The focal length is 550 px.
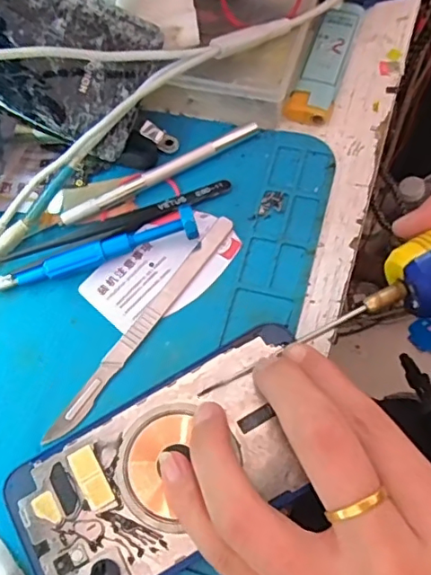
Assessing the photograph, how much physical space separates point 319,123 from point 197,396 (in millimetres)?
160

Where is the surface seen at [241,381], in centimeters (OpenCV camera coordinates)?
(1.1, 4.1, 23.7)

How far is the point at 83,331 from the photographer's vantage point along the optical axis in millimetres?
260

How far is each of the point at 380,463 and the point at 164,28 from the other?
0.230 metres

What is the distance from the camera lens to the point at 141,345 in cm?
25.3

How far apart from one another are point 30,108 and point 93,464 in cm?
18.1

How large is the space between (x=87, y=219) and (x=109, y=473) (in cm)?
12.8

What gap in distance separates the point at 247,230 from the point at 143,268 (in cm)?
5.5

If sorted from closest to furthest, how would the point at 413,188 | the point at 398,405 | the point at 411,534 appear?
1. the point at 411,534
2. the point at 398,405
3. the point at 413,188

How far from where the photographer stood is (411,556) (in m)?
0.170

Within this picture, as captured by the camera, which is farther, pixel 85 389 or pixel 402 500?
pixel 85 389

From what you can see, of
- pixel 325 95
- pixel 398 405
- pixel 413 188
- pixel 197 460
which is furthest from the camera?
pixel 413 188

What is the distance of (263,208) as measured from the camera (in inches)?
10.99

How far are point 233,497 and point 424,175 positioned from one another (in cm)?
94.7

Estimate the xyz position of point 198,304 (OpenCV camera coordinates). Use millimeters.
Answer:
(-8, 8, 262)

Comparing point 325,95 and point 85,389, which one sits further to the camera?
point 325,95

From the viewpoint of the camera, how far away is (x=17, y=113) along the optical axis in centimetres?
28.1

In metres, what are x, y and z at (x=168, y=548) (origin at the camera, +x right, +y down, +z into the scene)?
(-0.019, 0.103, 0.209)

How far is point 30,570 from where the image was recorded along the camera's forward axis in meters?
0.211

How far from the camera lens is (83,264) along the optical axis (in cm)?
26.3

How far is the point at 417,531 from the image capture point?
0.175 m

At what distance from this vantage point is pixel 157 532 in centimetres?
21.2

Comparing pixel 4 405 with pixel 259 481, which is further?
pixel 4 405
